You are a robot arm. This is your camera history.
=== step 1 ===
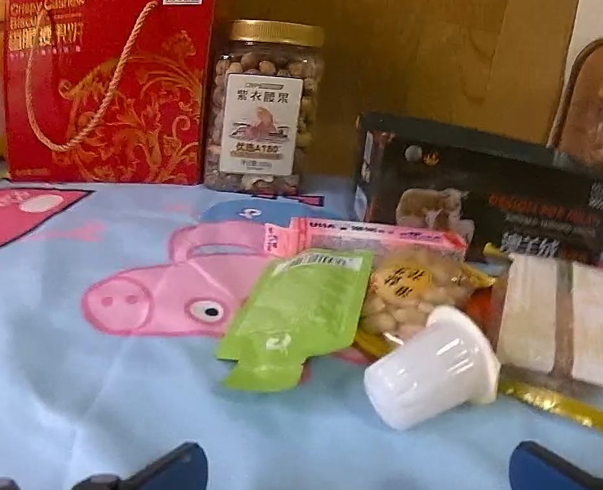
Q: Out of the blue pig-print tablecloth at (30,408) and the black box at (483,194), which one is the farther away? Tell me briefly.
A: The black box, I'd say.
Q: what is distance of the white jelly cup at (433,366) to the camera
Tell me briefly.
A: It's roughly 17.9 centimeters from the lens.
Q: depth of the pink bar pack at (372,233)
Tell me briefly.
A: Close to 30.7 centimeters.
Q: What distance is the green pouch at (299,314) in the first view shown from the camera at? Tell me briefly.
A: Somewhere near 22.5 centimeters.
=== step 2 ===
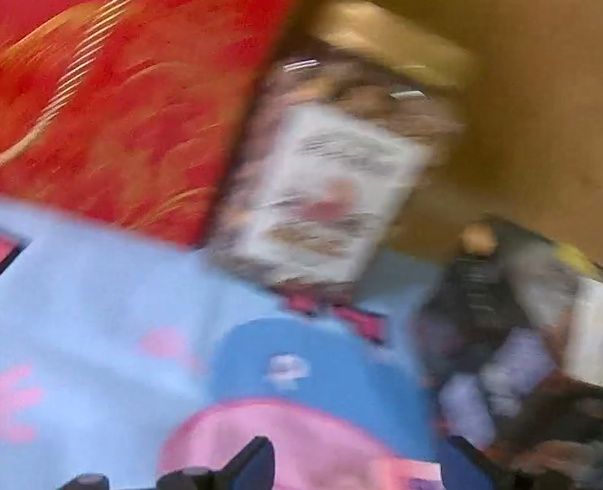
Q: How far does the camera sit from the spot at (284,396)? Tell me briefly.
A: I'd estimate 20.5 centimeters.
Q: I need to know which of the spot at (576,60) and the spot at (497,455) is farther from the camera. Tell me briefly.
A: That would be the spot at (576,60).
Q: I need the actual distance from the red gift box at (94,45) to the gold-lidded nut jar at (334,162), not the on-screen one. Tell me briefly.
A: That's roughly 12.2 centimeters.
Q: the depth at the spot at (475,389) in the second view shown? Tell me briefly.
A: 20.2 centimeters or so.
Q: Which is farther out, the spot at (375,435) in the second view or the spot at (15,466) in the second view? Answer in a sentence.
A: The spot at (375,435) in the second view is further away.
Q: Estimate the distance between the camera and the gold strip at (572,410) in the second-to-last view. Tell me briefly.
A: Approximately 18.8 centimeters.
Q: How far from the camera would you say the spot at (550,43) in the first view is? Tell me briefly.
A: Its depth is about 47.7 centimeters.
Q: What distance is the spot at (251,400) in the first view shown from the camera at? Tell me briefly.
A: About 19.3 centimeters from the camera.
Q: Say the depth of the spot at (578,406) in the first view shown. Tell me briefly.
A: I'd estimate 18.7 centimeters.
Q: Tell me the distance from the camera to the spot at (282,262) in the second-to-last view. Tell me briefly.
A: About 29.5 centimeters.
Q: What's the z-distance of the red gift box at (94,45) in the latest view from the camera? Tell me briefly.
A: Looks like 18.8 centimeters.
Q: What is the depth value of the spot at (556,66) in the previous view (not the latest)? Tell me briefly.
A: Roughly 48.9 centimeters.
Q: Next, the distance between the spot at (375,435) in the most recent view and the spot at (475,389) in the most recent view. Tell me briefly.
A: Best guess: 5.1 centimeters.
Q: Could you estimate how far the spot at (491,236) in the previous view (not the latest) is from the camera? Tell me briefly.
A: Somewhere near 32.8 centimeters.
